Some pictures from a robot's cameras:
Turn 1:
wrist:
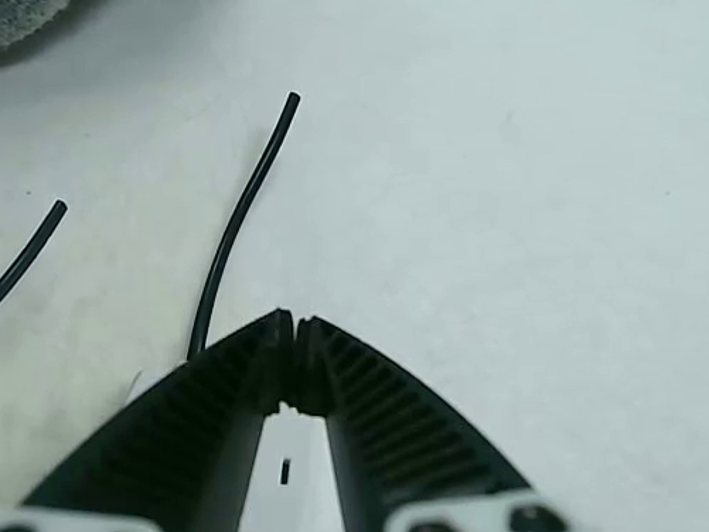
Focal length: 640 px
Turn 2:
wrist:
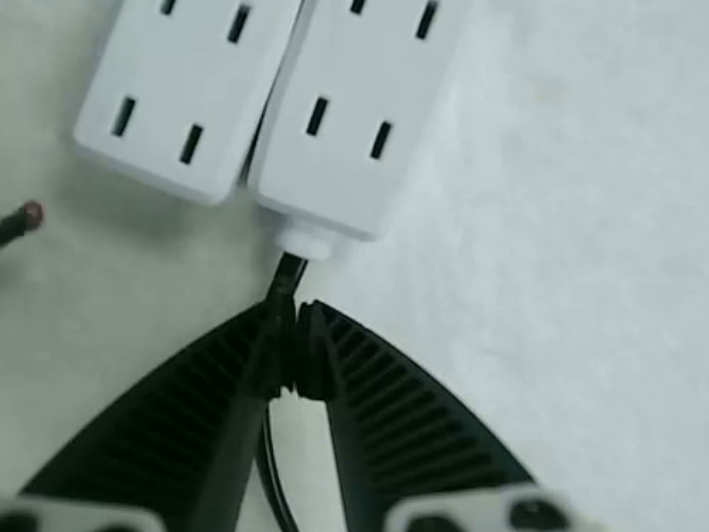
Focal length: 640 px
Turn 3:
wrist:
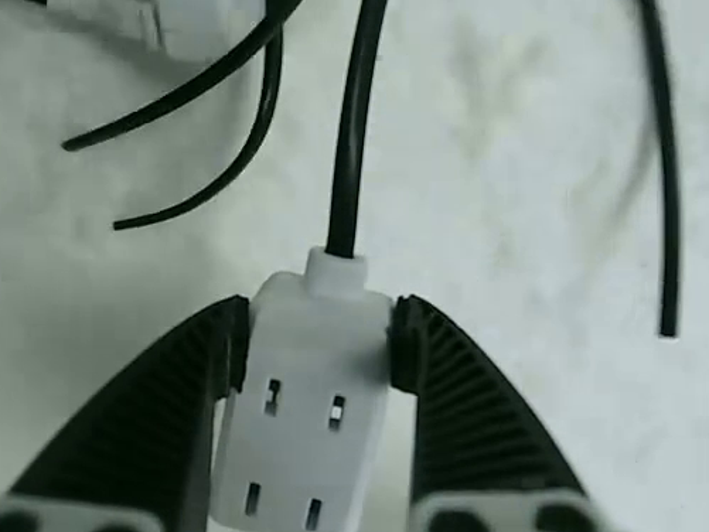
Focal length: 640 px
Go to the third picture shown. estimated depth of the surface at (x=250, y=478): 13.7 cm
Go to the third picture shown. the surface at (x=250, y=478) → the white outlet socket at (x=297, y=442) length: 1.3 cm
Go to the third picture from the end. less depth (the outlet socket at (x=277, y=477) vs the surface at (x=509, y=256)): the outlet socket at (x=277, y=477)
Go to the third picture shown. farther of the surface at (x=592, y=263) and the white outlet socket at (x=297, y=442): the surface at (x=592, y=263)
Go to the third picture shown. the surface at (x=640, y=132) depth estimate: 19.7 cm
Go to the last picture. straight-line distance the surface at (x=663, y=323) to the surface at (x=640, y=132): 6.8 cm
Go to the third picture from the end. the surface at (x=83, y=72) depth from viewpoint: 28.3 cm
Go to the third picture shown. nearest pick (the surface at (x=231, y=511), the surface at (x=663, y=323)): the surface at (x=231, y=511)
